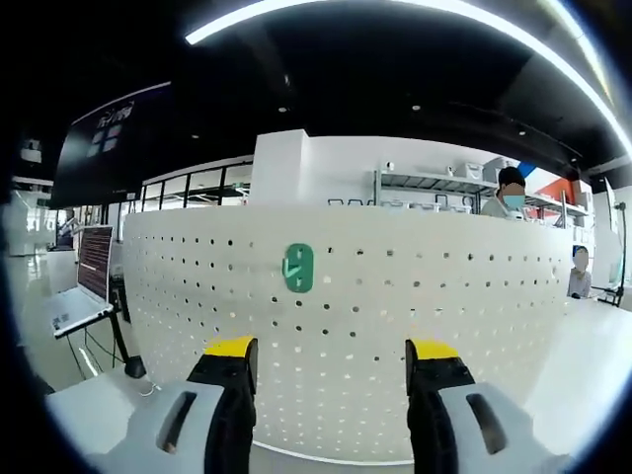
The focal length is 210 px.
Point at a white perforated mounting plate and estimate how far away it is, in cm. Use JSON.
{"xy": [474, 326], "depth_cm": 15.6}
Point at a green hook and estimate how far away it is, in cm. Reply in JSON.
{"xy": [298, 268], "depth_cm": 18.2}
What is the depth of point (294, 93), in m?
2.047
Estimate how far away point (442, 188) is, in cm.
230.5
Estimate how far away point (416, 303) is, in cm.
16.7
